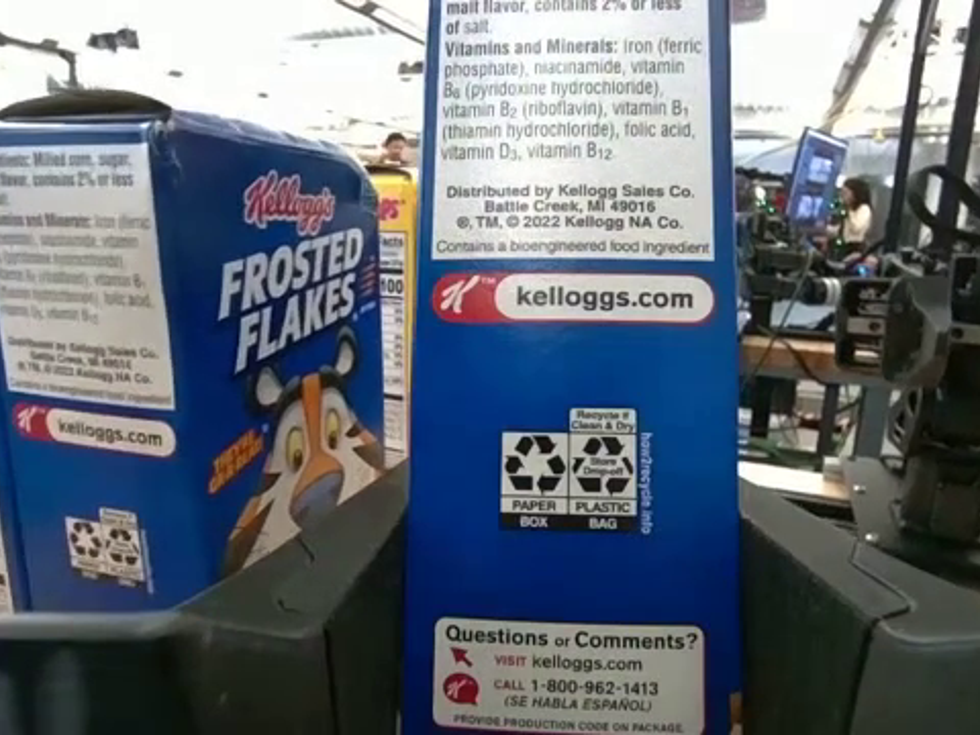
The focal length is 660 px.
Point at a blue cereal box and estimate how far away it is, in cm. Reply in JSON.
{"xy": [178, 223], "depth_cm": 10.2}
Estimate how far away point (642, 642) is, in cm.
8.0
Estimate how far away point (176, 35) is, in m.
4.135
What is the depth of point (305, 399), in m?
0.137
